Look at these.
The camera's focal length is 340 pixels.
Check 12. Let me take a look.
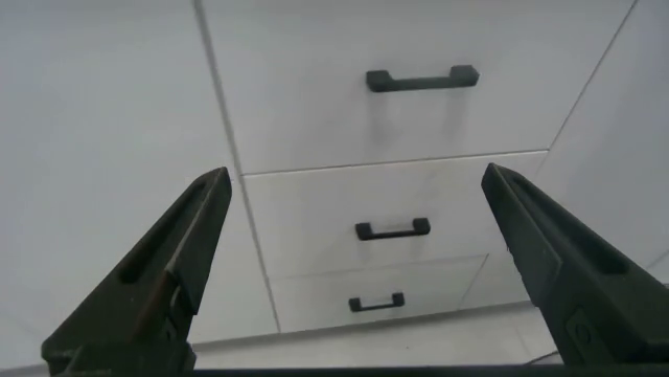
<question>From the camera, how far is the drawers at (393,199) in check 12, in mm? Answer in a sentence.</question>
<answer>The estimated depth of the drawers at (393,199) in check 12 from the camera is 464 millimeters.</answer>
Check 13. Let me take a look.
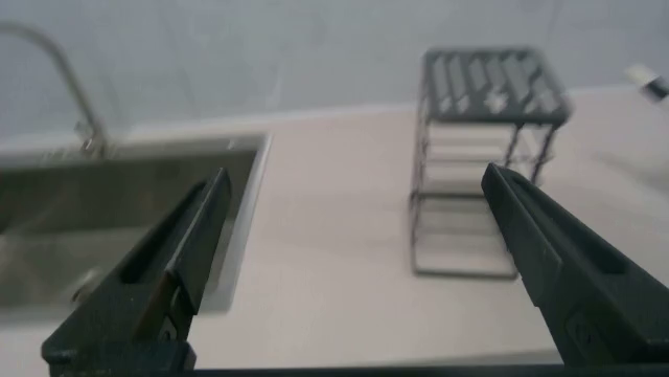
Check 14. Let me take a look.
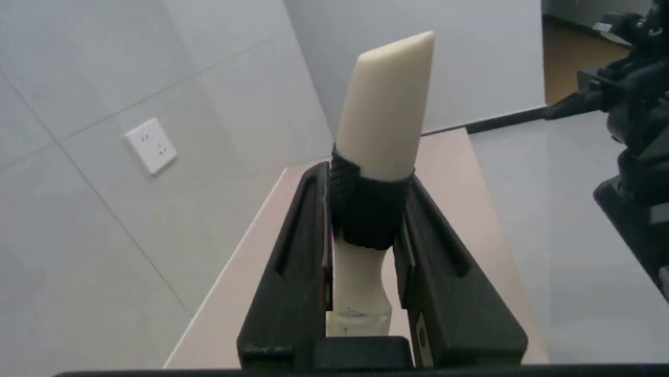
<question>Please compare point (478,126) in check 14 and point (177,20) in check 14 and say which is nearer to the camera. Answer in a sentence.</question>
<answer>Of point (177,20) in check 14 and point (478,126) in check 14, the one nearer the lens is point (177,20) in check 14.</answer>
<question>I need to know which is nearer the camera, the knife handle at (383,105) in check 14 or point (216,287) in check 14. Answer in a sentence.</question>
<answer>Comparing how far the knife handle at (383,105) in check 14 and point (216,287) in check 14 are from the camera, the nearer is the knife handle at (383,105) in check 14.</answer>
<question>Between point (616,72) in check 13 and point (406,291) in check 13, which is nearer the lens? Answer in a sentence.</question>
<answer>In the comparison between point (406,291) in check 13 and point (616,72) in check 13, the closer to the camera is point (406,291) in check 13.</answer>
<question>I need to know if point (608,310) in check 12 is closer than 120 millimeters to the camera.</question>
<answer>yes</answer>
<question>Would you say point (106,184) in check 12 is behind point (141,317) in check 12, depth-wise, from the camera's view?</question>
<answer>yes</answer>
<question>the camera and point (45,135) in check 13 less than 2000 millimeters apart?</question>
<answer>yes</answer>
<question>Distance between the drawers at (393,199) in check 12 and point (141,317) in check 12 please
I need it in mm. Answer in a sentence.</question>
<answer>The actual distance between the drawers at (393,199) in check 12 and point (141,317) in check 12 is close to 412 millimeters.</answer>
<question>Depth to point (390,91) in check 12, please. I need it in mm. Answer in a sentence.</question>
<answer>The camera sees point (390,91) in check 12 at a depth of 330 millimeters.</answer>
